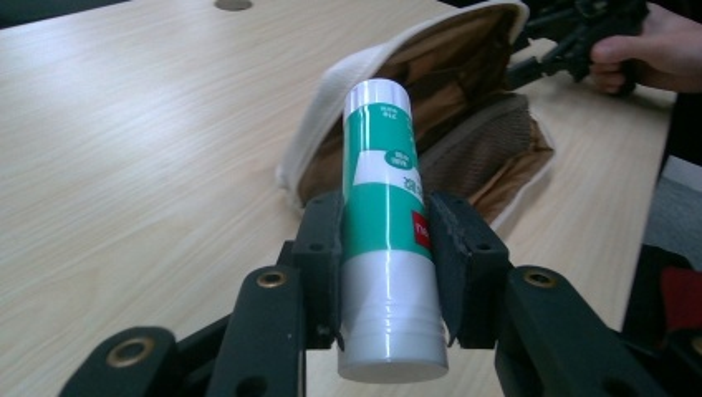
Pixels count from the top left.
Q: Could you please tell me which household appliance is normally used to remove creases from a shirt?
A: An iron.
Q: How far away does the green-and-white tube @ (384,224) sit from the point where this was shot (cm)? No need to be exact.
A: Somewhere near 9 cm.
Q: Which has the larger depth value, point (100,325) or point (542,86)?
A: Looks like point (542,86).
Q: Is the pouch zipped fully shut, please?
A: No, it's open.
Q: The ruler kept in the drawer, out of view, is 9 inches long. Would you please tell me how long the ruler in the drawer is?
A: The ruler in the drawer is 9 inches long.
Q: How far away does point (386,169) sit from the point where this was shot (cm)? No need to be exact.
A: Depth: 11 cm.
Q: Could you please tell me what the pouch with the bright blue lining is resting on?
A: The lining is brown; it's on a table.
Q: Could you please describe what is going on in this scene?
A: A dark gripper is holding a green and white tube above a light wooden table. Behind it lies an open pale pouch with a brown lining, and a person's hand is holding a black device at the upper right.
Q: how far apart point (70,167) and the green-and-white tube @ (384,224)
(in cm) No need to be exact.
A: The distance is about 27 cm.
